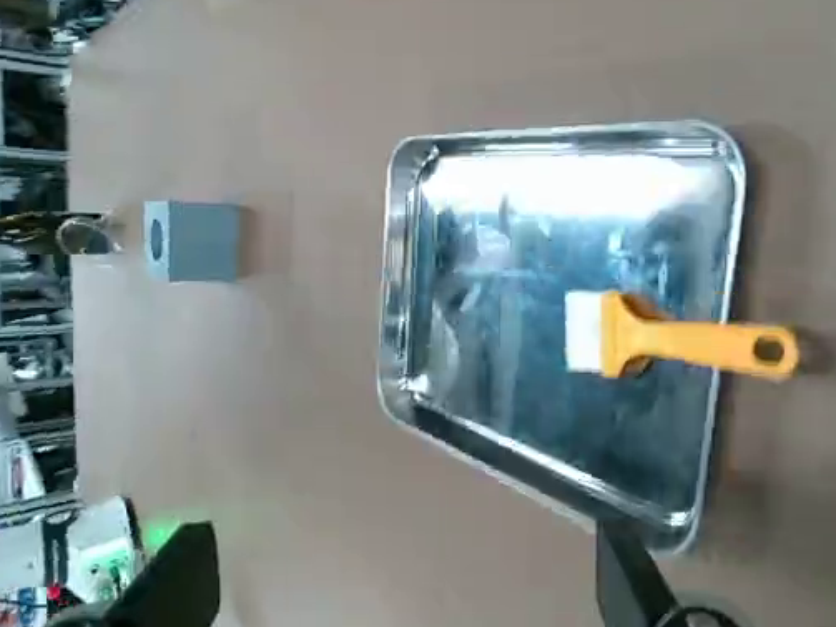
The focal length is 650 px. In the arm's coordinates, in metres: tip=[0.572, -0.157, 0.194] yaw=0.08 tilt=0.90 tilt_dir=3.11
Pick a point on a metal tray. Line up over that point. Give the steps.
Metal tray: at (506, 220)
Where the gripper would land: (781, 413)
Gap right in the picture ≈ -0.169 m
Gap up in the picture ≈ 0.096 m
Picture right, in the arm's axes = (cos(yaw), sin(yaw)) = (cos(0.08), sin(0.08)) = (0.997, 0.080)
Picture up, in the arm's axes = (-sin(yaw), cos(yaw)) = (-0.080, 0.997)
Move = gap right × picture right + gap up × picture up = -0.169 × (0.997, 0.080) + 0.096 × (-0.080, 0.997) = (-0.176, 0.082) m
Target = tip + move = (0.572, -0.157) + (-0.176, 0.082) = (0.396, -0.075) m
Distance to move = √((-0.176)² + 0.082²) = 0.194 m
Lined up already (within 0.02 m)? 0.194 ≥ 0.02, so no
